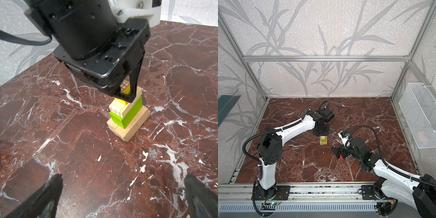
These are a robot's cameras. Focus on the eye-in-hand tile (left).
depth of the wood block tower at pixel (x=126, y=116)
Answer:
The wood block tower at pixel (x=126, y=116) sits about 8.4 in away.
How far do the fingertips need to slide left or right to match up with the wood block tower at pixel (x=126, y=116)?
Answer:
It's 0.4 in to the right.
